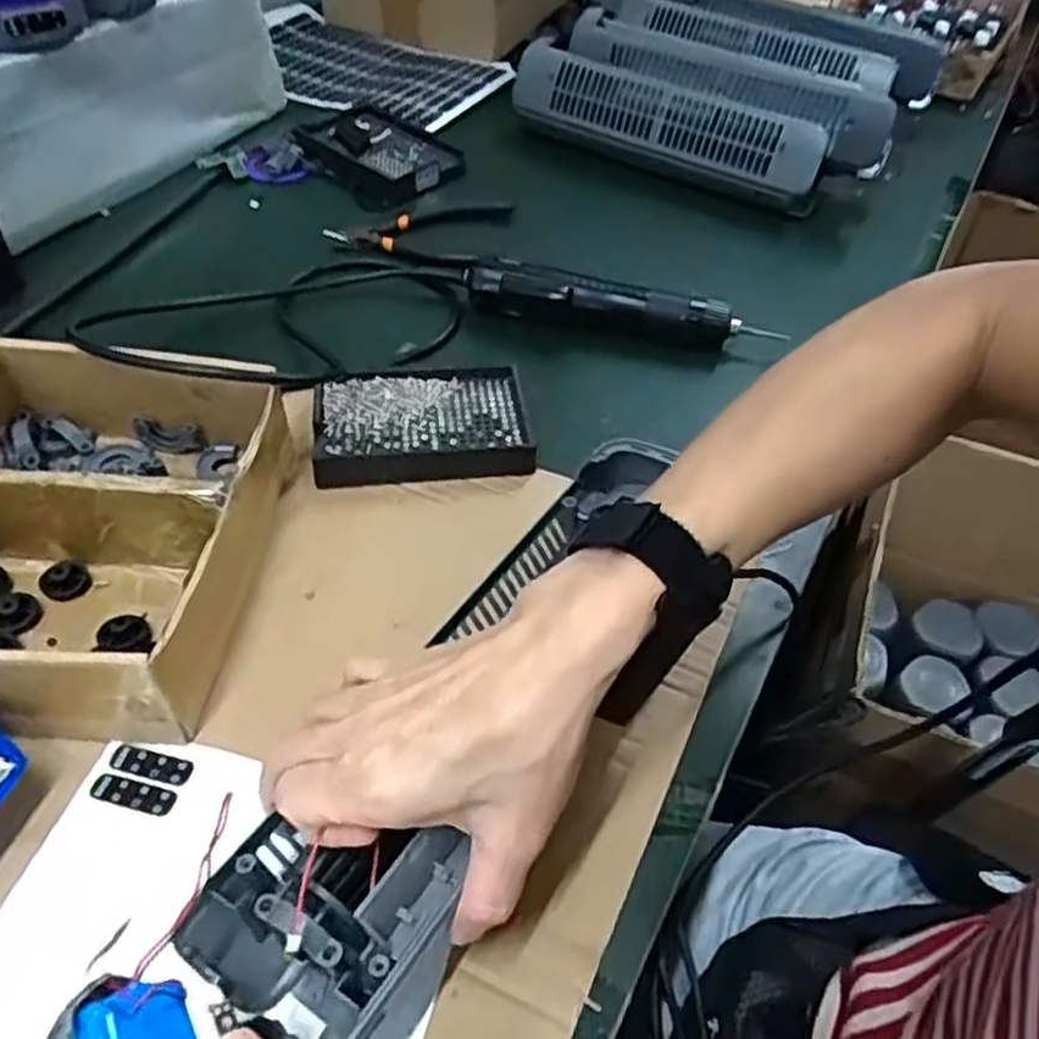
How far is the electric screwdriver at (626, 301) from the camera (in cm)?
63.1
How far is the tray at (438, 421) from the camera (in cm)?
54.3
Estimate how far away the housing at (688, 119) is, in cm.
77.7
